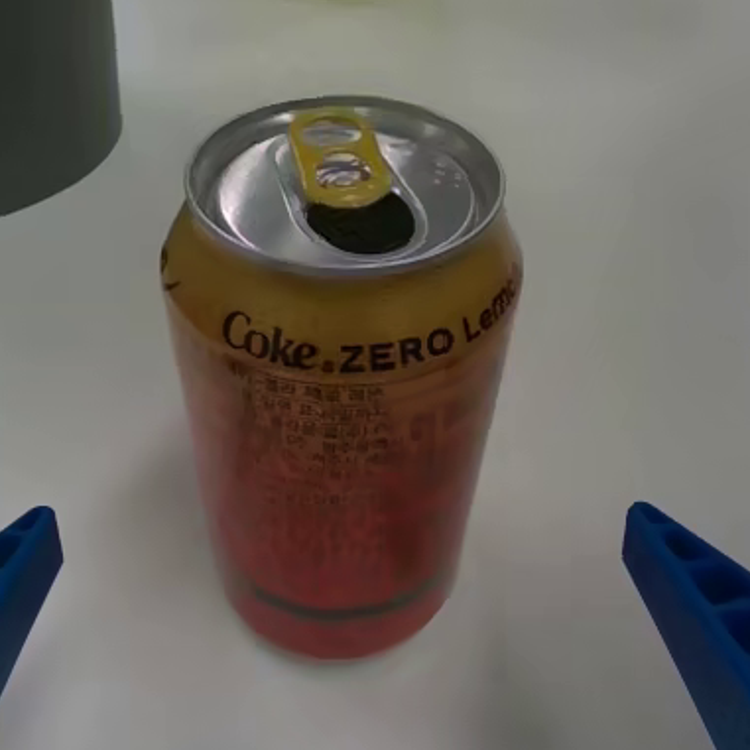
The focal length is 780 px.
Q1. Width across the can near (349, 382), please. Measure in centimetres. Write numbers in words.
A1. six centimetres

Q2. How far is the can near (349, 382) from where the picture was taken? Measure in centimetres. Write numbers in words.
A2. thirteen centimetres

